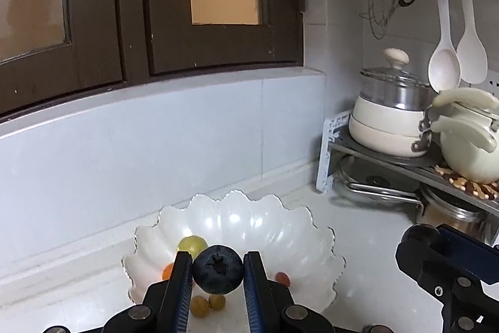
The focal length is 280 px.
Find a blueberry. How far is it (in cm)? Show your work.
Pixel: (219, 266)
Opposite edges: (203, 250), (233, 290)
Apparent span = sqrt((233 - 203)^2 + (290 - 250)^2) = 50 px
Actual span ≈ 2.2 cm
Depth = focal length * actual span / apparent span = 280 * 2.2 / 50 = 12.3 cm
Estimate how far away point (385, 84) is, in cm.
40.3
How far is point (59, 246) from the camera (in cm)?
37.6
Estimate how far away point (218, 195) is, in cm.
51.4
